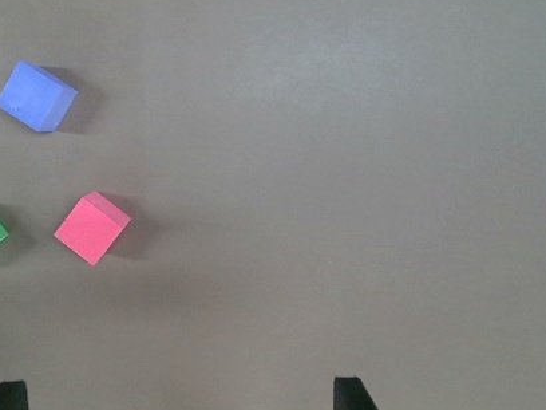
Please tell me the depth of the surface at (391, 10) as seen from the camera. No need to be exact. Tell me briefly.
It's 64 centimetres away.
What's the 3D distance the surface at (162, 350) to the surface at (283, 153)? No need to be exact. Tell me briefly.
About 31 centimetres.
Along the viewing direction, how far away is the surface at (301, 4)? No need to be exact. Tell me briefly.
63 centimetres, roughly.
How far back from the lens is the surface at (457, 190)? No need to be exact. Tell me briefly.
Roughly 68 centimetres.
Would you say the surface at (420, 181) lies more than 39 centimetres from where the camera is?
yes
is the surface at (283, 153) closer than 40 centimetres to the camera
no
